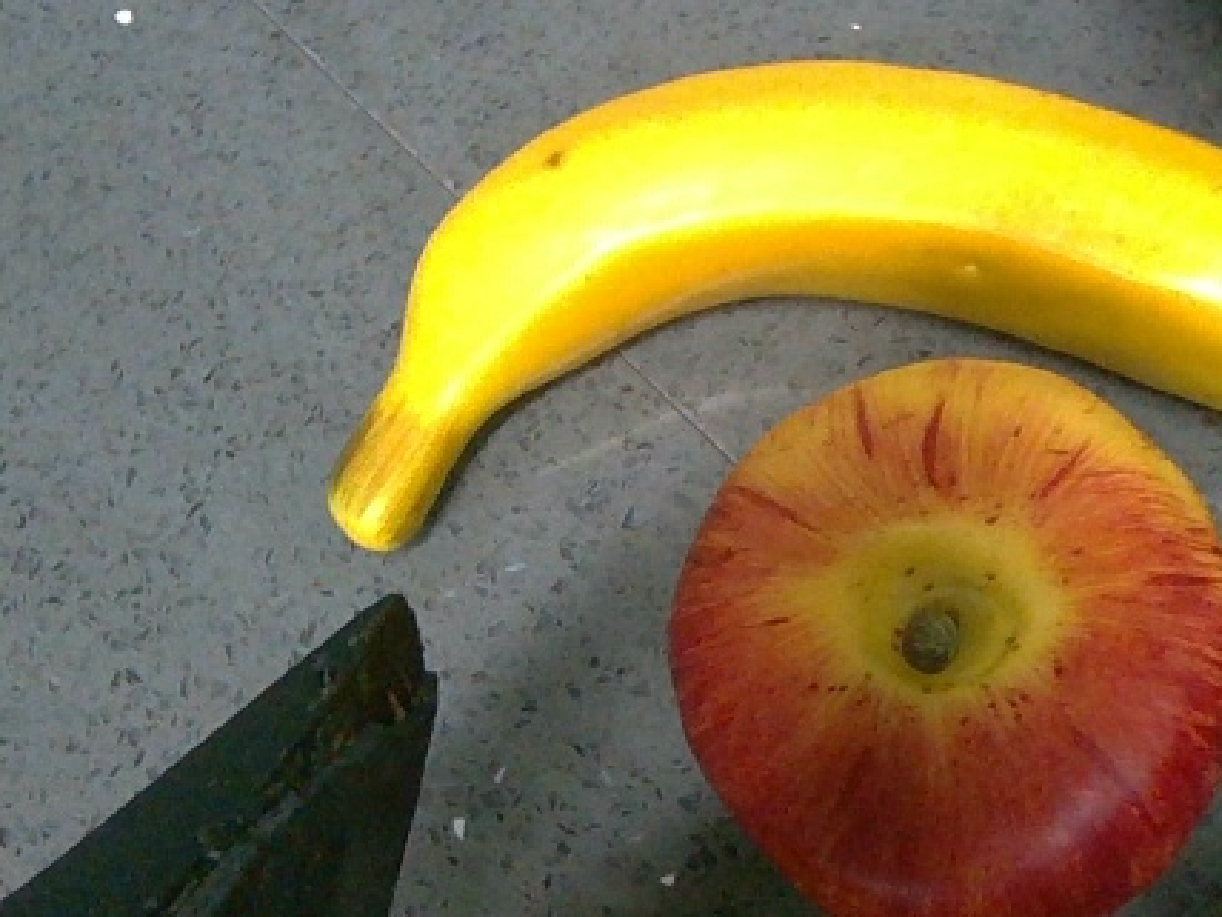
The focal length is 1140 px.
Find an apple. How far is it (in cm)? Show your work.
Pixel: (960, 627)
Edge pixels: (756, 445), (1172, 861)
Size in the image = √((1172 − 756)² + (861 − 445)²) = 588 px
Actual size ≈ 6.3 cm
Distance from the camera = focal length × actual size ÷ size in the image = 1140 × 6.3 ÷ 588 = 12.2 cm
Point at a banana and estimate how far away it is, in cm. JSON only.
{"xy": [1054, 221], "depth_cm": 17.6}
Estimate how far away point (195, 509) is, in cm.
20.5
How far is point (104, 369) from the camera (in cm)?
22.3
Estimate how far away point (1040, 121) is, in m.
0.182
